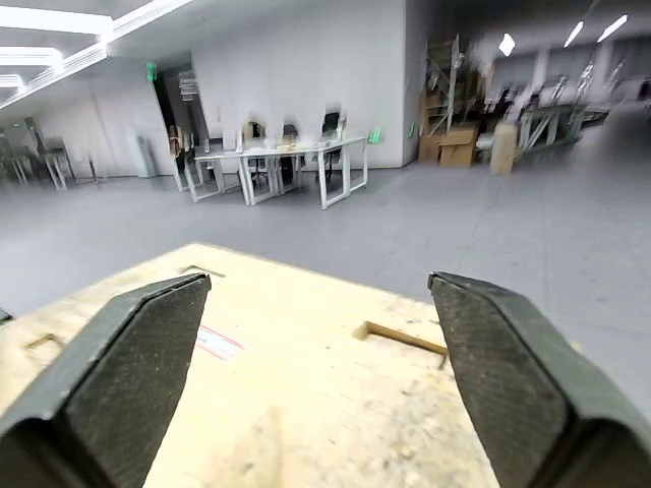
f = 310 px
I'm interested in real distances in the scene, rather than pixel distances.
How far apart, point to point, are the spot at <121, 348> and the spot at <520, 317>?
It's about 8.1cm.
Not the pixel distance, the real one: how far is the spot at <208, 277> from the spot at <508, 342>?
I'd say 8.5cm.
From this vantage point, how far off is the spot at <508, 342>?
Approximately 6.3cm.
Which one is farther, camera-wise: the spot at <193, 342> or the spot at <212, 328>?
The more distant is the spot at <212, 328>.
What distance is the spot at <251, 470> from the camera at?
Maybe 25.0cm.
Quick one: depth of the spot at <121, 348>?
About 6.2cm from the camera.
